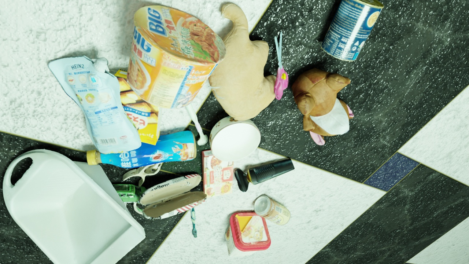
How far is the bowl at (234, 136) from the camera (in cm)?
74.8
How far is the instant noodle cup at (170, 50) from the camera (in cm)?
55.5
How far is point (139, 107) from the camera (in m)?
0.624
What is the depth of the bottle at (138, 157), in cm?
70.8
